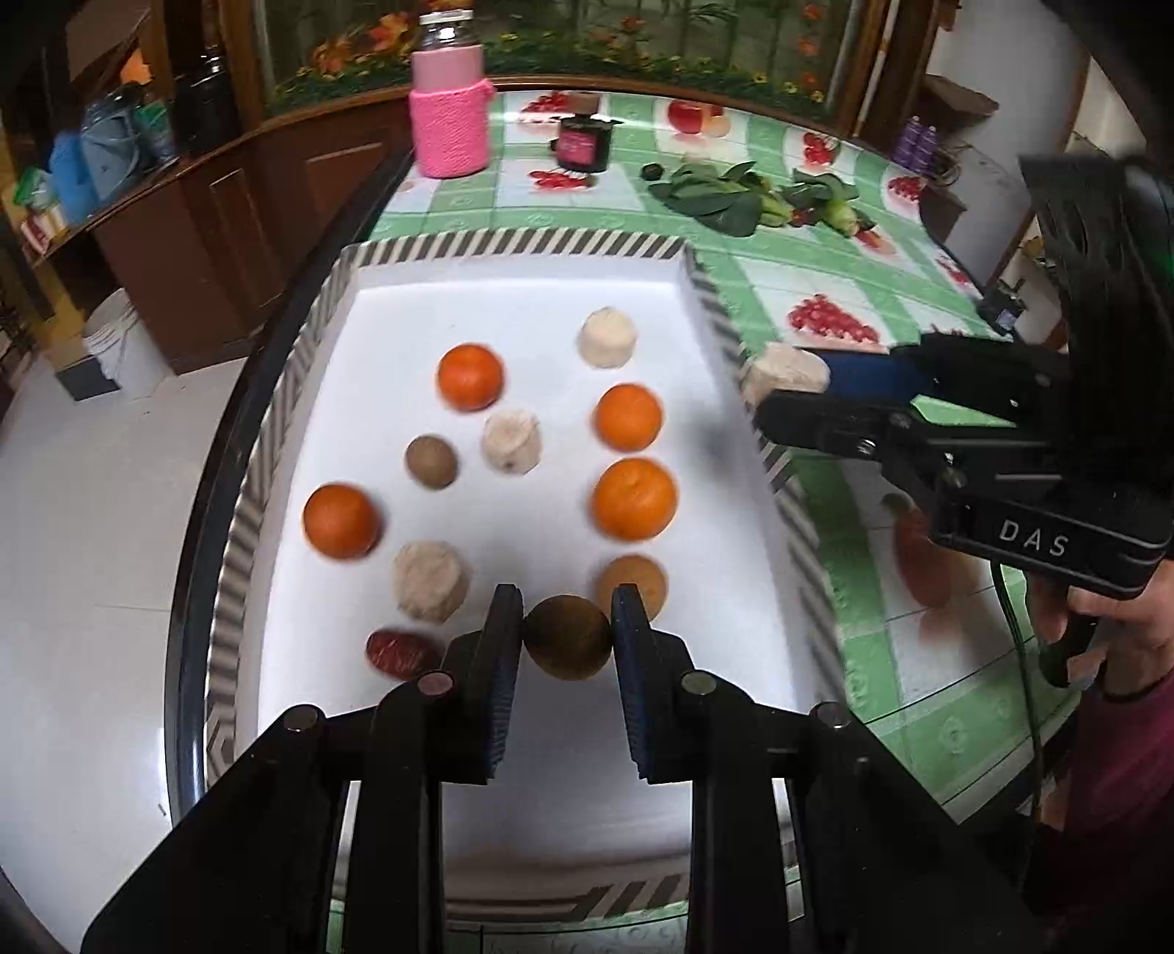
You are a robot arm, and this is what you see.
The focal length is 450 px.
Q1. If a sensor reports each object's distance from the lens in meters, which reading would be higher, the brown kiwi or the pink-sleeved jar at (450, 111)?
A1. the pink-sleeved jar

Q2. To hide the red date, which half of the photo should you cover, the right or left?
A2. left

Q3. For a grab at the centre of this view, which way should the robot correct to get the green fruit-print cloth at (844, 279), left or right?
A3. right

Q4. In a depth map from this camera where larger values mean farther, would the brown round fruit at (567, 637) have a larger value than the pink-sleeved jar at (450, 111)?
A4. no

Q5. If the frame stays fixed, which way must the picture move to put the red date in the centre, left or right?
A5. right

